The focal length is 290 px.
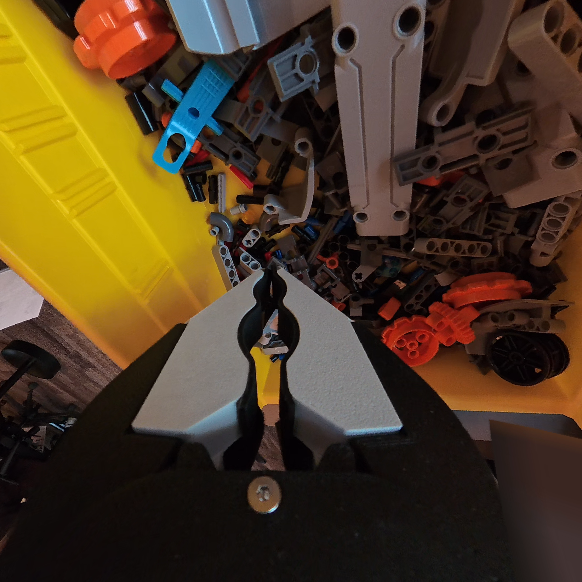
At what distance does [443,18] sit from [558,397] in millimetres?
195

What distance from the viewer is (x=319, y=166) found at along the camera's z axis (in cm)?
12.4

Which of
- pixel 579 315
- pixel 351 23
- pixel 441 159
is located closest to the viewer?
pixel 351 23

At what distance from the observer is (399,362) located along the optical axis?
0.083 m

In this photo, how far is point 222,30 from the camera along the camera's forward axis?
0.292 feet

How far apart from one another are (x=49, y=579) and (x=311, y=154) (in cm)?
13.6

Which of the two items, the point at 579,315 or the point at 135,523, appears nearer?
the point at 135,523

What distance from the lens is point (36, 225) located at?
9.2 cm

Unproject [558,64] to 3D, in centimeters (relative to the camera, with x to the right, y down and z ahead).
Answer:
(6.6, -5.6, 7.7)

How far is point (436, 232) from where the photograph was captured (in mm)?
141

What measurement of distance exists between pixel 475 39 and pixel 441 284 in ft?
0.366

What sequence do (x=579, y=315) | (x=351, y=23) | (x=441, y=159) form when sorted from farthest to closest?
(x=579, y=315) > (x=441, y=159) > (x=351, y=23)

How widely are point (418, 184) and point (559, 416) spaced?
0.887 ft

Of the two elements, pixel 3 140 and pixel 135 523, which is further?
pixel 3 140

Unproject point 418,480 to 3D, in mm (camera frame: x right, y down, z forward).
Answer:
(24, 37, 56)

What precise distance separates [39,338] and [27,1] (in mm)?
2393

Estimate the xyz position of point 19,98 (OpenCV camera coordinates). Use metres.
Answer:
(-0.090, -0.064, 0.090)

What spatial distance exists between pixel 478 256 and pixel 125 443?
16.9 centimetres

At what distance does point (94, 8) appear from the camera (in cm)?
8.6

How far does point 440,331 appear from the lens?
0.592 feet

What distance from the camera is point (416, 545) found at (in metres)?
0.045

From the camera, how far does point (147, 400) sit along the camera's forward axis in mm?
68

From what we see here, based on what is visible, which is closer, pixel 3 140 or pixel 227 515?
pixel 227 515
